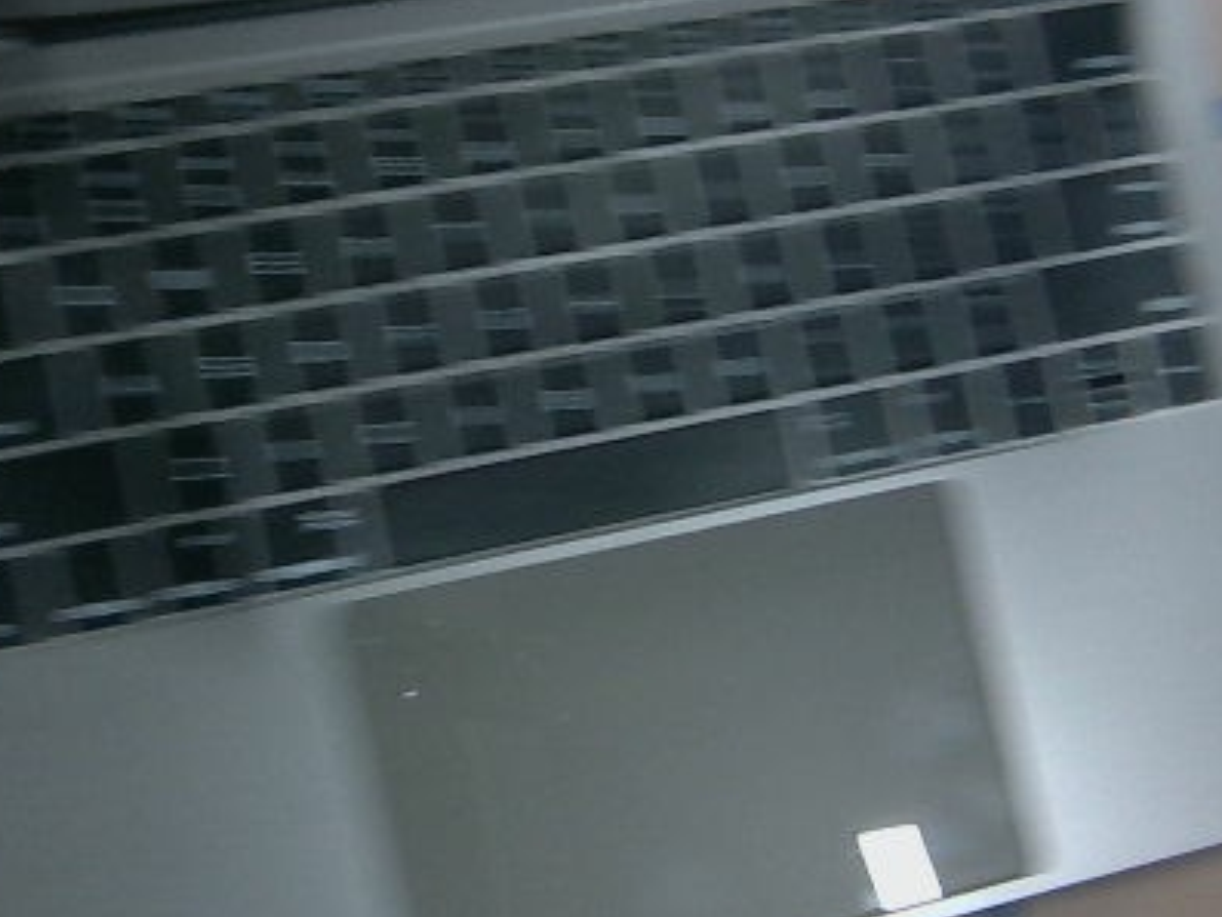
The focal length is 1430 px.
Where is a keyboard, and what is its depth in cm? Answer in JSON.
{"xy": [238, 343], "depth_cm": 29.4}
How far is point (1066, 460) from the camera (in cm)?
31.9
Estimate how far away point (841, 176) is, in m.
0.316
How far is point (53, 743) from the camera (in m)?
0.285
